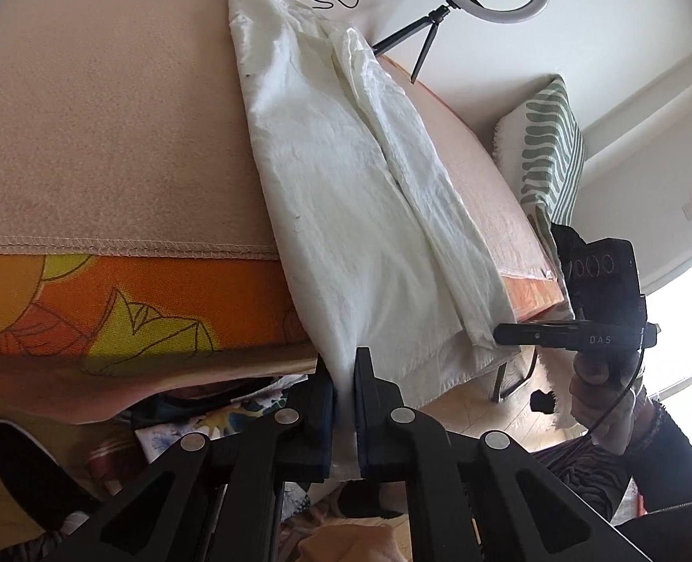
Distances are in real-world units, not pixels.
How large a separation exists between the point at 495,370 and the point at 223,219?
108.1 centimetres

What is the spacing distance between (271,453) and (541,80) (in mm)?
1134

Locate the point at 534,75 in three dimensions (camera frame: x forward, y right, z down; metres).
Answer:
(0.653, 0.598, -0.647)

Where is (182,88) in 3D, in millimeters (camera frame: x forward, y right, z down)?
(136, -98, -115)

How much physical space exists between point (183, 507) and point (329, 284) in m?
0.09

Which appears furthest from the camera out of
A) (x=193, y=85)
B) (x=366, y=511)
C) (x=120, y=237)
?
(x=366, y=511)

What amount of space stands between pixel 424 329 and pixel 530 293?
0.31m

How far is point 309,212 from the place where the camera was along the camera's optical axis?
129 millimetres

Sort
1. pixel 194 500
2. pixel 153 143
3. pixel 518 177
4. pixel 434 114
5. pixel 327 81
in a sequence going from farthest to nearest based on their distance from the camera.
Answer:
pixel 518 177 > pixel 434 114 > pixel 327 81 > pixel 153 143 > pixel 194 500

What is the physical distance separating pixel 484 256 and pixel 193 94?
23.7 cm

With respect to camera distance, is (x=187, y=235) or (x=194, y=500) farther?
(x=187, y=235)

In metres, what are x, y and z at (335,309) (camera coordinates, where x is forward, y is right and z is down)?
(0.111, -0.004, 0.010)

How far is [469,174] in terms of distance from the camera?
43.1 centimetres

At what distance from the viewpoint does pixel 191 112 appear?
13.3cm

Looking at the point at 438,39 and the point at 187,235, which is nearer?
the point at 187,235

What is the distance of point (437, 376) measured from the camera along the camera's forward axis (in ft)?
0.56

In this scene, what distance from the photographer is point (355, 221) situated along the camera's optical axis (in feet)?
0.50

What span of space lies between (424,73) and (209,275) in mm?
807

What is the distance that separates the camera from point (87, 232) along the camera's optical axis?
7.9 centimetres

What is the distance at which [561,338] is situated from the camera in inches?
6.64

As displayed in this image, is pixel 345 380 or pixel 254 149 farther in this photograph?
pixel 254 149

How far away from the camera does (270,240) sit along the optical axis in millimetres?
133

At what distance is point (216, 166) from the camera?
0.13 metres
